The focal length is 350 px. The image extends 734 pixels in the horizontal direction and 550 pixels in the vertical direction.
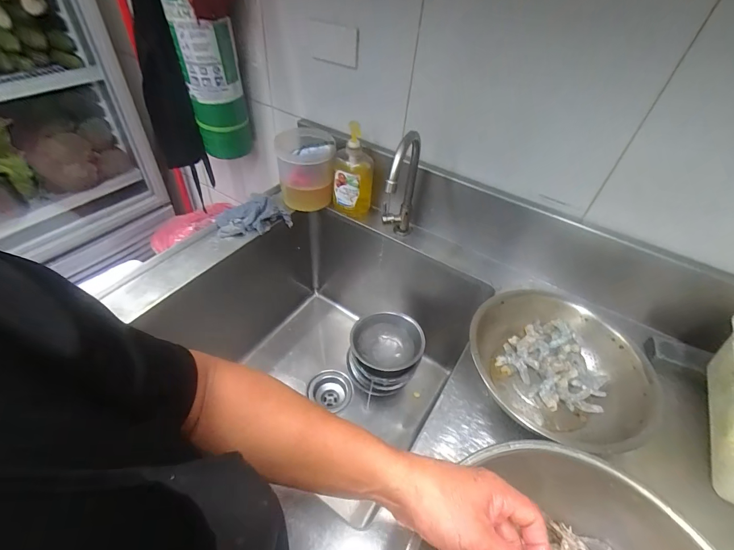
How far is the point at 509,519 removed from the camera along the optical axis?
0.973ft

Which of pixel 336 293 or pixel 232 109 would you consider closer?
pixel 232 109

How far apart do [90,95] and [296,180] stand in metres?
0.895

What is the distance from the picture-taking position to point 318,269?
3.466ft

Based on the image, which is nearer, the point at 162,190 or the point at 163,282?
the point at 163,282

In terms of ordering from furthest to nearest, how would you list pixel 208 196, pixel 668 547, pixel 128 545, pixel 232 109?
pixel 208 196 → pixel 232 109 → pixel 668 547 → pixel 128 545

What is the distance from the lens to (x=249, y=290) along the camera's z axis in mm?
1103

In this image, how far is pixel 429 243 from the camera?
0.836 metres

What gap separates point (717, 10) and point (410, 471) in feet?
2.139

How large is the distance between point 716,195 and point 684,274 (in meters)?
0.146

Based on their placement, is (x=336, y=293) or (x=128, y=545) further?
(x=336, y=293)

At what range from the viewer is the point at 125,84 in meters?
1.058

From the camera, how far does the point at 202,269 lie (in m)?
0.705

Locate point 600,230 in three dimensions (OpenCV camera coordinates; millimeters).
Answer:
(444, -85, 666)

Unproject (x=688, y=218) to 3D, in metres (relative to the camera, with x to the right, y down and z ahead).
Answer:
(0.555, -0.098, 0.603)

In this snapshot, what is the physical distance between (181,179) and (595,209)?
4.465 ft

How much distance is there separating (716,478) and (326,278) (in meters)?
0.896

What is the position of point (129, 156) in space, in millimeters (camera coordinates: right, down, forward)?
(-864, -432, 1271)

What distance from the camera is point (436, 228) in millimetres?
825

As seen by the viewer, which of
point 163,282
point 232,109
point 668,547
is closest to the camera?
point 668,547

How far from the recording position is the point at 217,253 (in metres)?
0.733

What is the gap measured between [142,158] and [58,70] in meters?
0.312

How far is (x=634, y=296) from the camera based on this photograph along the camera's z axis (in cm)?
69.7
